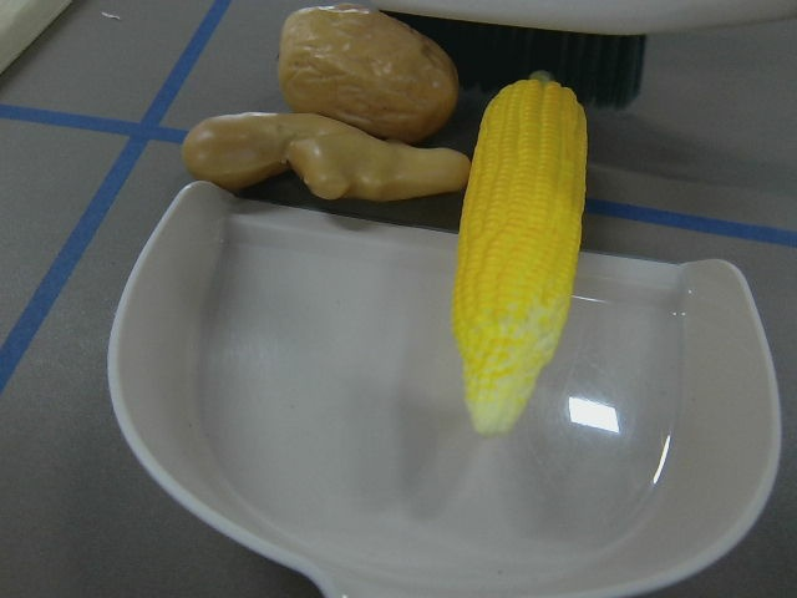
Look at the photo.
how wide would u say the corn is
Roughly is fine. 4 cm
Estimate how far from the lens the ginger @ (x=231, y=150) is. Roughly is fine. 26 cm
